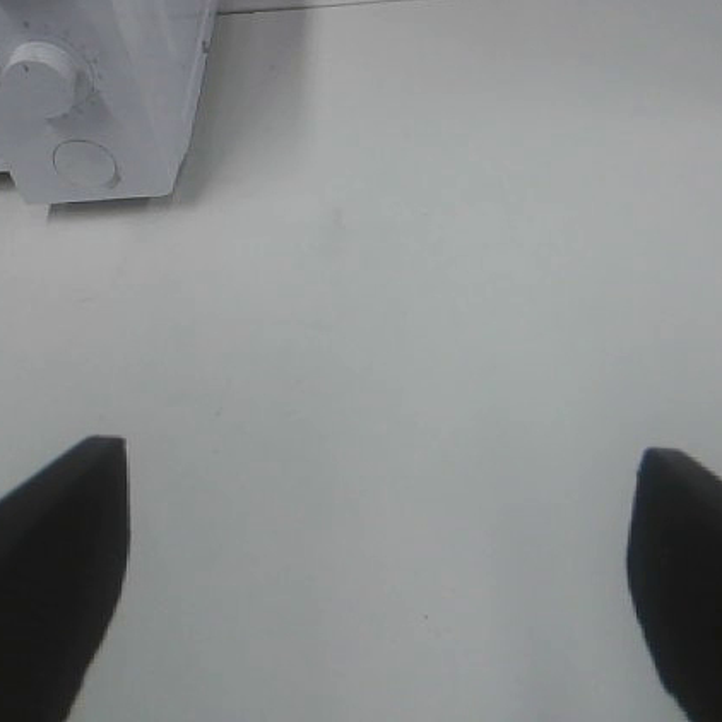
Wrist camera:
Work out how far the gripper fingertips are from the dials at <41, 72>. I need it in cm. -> about 40.1 cm
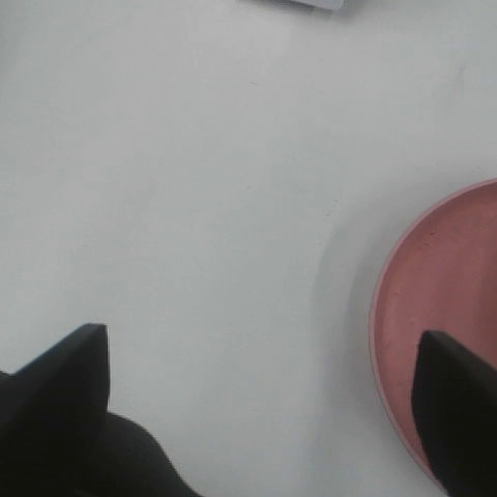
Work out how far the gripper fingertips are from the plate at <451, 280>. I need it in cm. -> about 21.5 cm
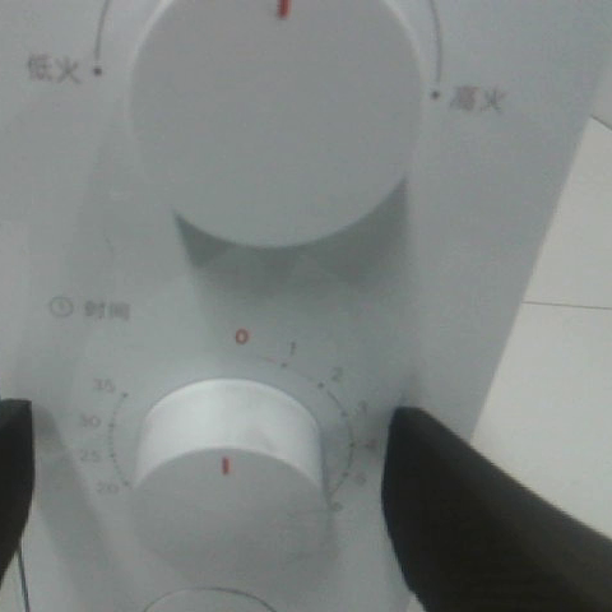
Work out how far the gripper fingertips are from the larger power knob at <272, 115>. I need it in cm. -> about 7.1 cm
